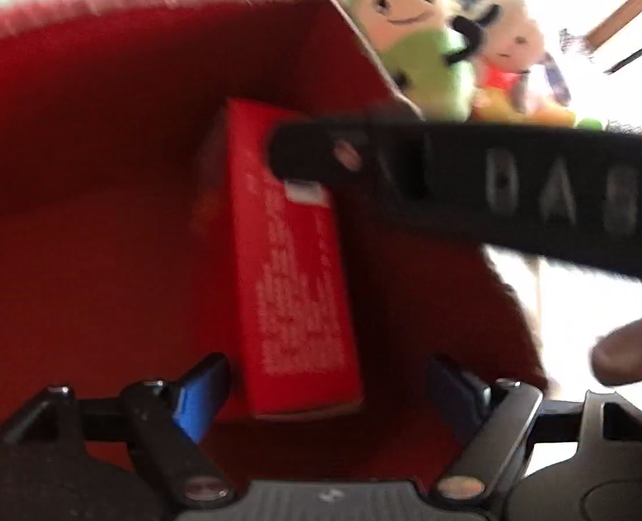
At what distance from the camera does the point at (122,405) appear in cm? About 9.1 cm.
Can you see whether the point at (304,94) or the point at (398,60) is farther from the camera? The point at (398,60).
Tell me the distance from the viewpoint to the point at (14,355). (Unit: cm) About 17.0 cm.
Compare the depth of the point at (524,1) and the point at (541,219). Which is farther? The point at (524,1).
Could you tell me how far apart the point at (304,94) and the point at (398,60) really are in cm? About 10.2 cm.
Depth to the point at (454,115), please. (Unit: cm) About 26.6 cm.
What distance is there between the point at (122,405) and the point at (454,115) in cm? About 25.5 cm.
